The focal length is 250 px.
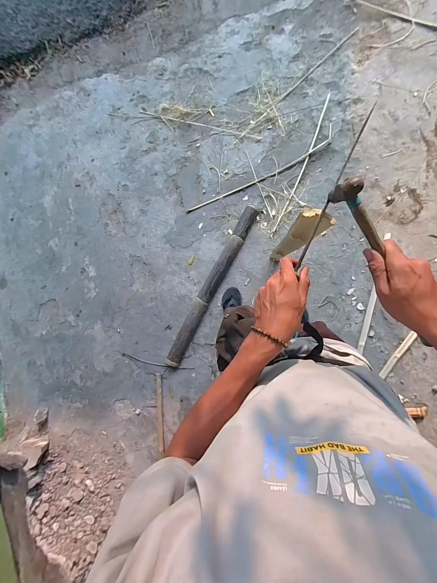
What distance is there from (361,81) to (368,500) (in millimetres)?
2063

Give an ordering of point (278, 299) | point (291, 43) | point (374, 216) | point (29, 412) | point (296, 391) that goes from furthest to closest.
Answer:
point (29, 412), point (291, 43), point (374, 216), point (278, 299), point (296, 391)

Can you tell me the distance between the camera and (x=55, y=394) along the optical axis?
1.819m

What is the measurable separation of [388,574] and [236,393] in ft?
0.791

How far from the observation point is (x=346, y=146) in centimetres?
144.5

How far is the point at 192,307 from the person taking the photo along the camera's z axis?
1.580m

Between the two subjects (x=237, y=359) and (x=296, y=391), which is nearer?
(x=296, y=391)

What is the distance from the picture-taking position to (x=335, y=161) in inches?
58.24

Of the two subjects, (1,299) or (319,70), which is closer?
(319,70)

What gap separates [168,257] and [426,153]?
164.2 centimetres

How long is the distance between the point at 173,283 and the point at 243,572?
1513 mm

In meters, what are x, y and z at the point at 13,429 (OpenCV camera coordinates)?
(-1.540, 1.041, 1.935)

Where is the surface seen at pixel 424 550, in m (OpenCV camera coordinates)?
(0.132, 0.166, 0.161)

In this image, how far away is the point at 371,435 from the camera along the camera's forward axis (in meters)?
0.267

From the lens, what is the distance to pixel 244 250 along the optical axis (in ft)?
5.038

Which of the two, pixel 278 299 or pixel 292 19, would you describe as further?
pixel 292 19

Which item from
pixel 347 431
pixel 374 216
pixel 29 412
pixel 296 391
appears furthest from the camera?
pixel 29 412

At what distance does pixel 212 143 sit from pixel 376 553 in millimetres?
1871

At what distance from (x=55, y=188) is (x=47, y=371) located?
137.7cm

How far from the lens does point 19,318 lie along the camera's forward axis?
2.001 metres

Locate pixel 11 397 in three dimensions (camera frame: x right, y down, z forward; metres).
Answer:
(-1.562, 0.800, 1.935)

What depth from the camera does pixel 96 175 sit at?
177.7cm

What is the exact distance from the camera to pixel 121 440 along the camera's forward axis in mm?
1711
